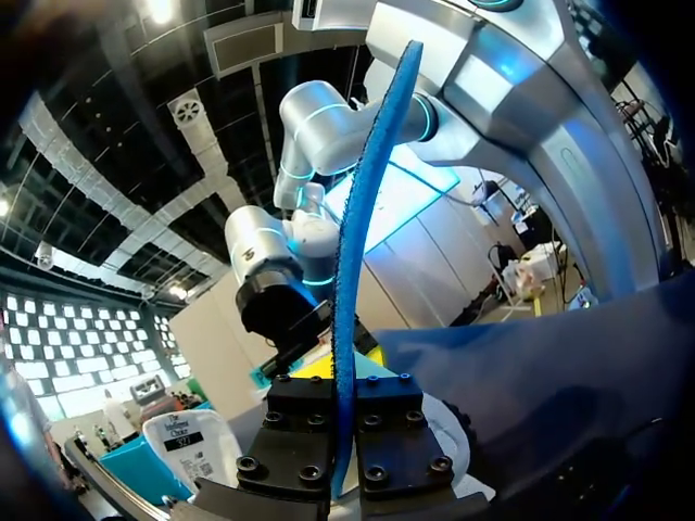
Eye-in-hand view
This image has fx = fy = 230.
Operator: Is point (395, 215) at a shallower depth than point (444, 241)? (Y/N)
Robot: Y.
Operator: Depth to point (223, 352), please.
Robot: About 2.1 meters.
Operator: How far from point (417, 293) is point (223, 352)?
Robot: About 2.2 meters.
